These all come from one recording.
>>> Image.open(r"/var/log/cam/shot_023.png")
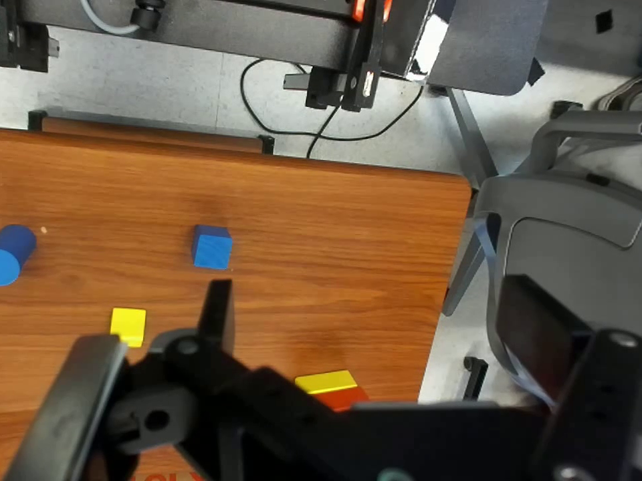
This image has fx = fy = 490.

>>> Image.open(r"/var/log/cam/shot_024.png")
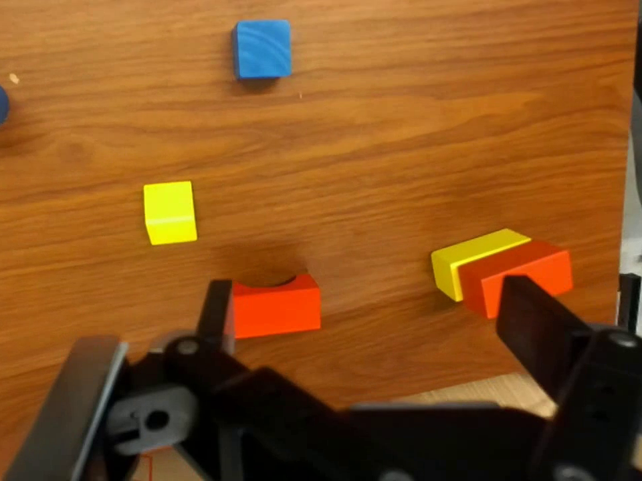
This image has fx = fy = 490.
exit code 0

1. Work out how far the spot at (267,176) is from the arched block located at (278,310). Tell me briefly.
I get 8.9 centimetres.
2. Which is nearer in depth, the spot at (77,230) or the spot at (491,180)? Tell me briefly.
The spot at (77,230), by the look of it.
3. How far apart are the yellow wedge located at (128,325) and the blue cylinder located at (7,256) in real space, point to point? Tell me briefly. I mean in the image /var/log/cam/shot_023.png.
13.4 centimetres or so.
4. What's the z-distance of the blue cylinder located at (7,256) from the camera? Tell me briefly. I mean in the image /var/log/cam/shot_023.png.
Approximately 34.0 centimetres.
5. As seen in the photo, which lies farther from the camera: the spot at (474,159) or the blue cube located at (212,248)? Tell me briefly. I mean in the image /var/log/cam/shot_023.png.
The spot at (474,159), it's more distant.
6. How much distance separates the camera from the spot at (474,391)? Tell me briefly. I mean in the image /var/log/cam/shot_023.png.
The camera is 145.9 centimetres from the spot at (474,391).
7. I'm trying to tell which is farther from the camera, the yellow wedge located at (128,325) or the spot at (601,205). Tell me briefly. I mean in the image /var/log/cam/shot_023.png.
The spot at (601,205) is the more distant one.
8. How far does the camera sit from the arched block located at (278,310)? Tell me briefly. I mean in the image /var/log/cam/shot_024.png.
It's roughly 31.8 centimetres from the lens.
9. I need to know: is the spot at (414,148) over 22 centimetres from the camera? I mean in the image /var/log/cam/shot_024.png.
yes
